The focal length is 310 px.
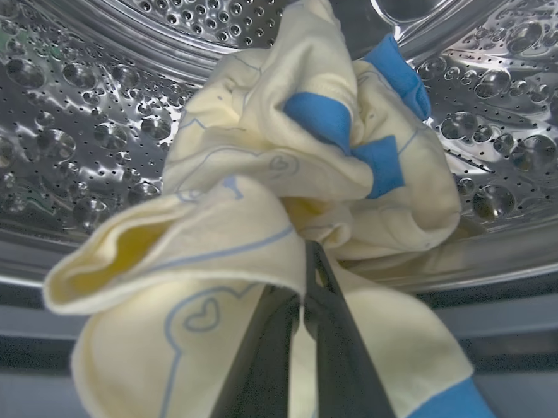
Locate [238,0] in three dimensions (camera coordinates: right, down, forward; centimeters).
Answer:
(-3.8, -19.8, 28.7)

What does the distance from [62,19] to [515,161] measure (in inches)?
15.00

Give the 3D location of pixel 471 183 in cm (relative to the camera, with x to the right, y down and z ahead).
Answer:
(14.1, -1.9, 21.4)

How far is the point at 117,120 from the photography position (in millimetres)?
273

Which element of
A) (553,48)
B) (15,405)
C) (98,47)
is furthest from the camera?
(98,47)

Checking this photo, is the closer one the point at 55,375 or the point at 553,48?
the point at 55,375

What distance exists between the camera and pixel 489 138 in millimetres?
213

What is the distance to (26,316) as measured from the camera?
0.129 meters

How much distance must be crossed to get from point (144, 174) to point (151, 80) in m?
0.106

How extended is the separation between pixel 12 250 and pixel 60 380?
57 mm

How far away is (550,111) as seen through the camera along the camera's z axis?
187 mm

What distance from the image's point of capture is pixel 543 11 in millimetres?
200

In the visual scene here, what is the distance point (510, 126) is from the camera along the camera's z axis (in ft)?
0.668

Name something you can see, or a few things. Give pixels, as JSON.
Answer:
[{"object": "bunched clothes", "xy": [255, 169]}]

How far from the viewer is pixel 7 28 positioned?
0.773 ft

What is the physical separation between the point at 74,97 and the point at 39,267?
0.178 meters

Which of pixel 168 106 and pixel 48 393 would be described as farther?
pixel 168 106

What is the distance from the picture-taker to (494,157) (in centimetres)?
20.7
